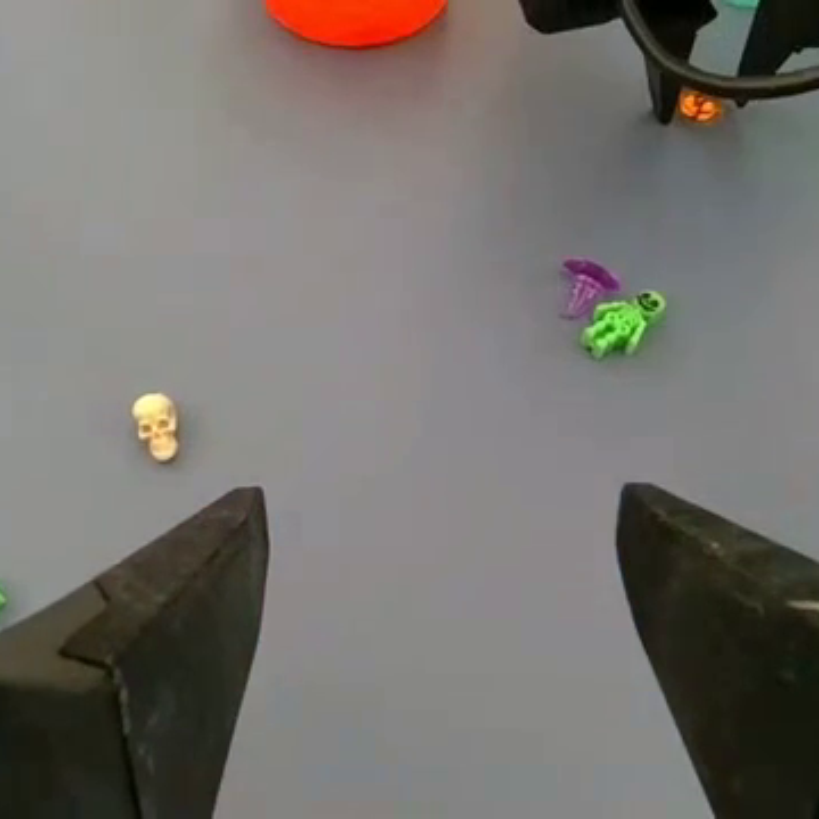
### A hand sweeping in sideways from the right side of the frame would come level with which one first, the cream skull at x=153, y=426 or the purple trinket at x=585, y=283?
the purple trinket

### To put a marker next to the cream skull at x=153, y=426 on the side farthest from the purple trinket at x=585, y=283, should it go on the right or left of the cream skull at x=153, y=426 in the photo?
left

